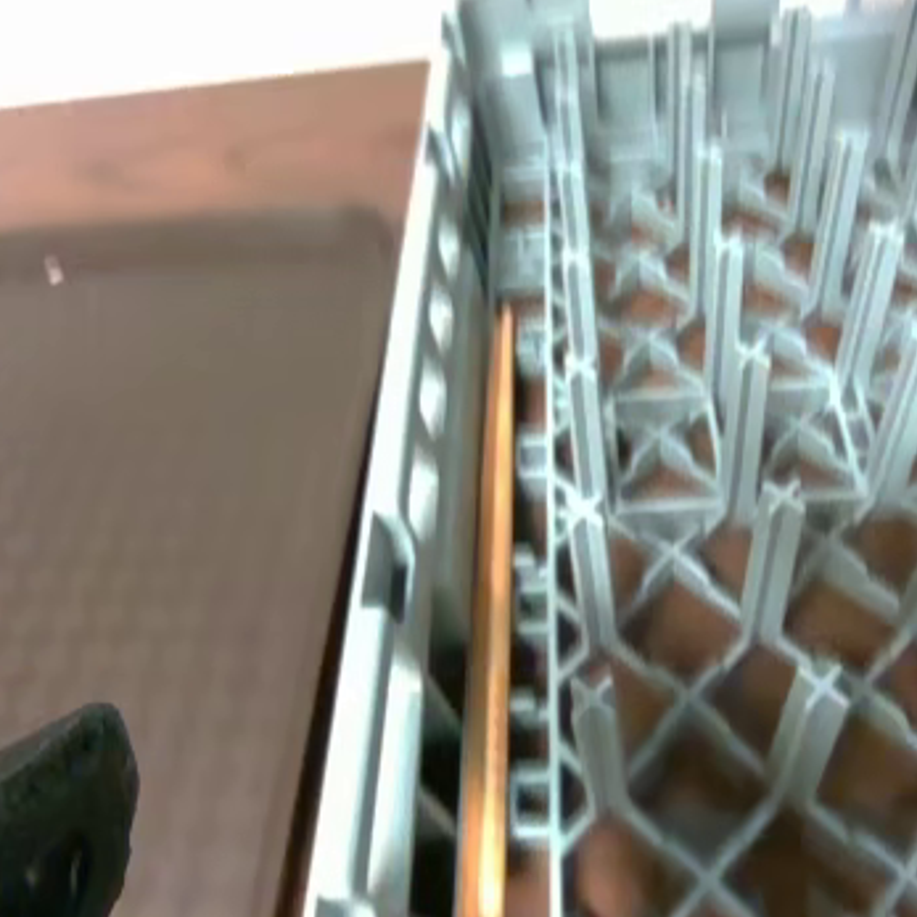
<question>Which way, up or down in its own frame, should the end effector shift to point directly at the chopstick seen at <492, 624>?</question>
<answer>down</answer>
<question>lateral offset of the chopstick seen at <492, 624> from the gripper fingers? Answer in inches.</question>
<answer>0.7 in to the left</answer>
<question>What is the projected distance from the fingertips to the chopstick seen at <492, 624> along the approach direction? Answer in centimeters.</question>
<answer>16.9 cm</answer>
